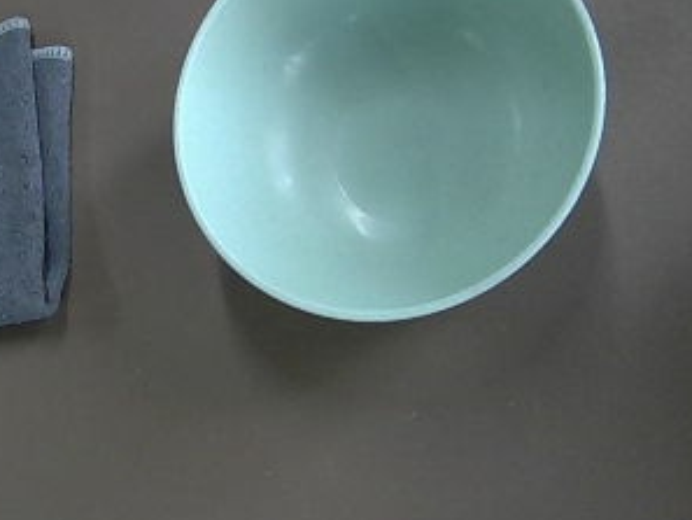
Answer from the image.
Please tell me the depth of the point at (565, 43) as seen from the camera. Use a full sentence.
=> The estimated depth of the point at (565, 43) from the camera is 0.34 m.
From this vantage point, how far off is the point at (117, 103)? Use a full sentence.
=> The depth of the point at (117, 103) is 0.42 m.
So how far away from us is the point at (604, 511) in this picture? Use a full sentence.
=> The z-distance from the camera to the point at (604, 511) is 0.36 m.
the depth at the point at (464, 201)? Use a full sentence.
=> From where the picture was taken, the point at (464, 201) is about 0.37 m away.
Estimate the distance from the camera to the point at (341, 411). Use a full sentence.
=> The photo places the point at (341, 411) at a depth of 0.38 m.
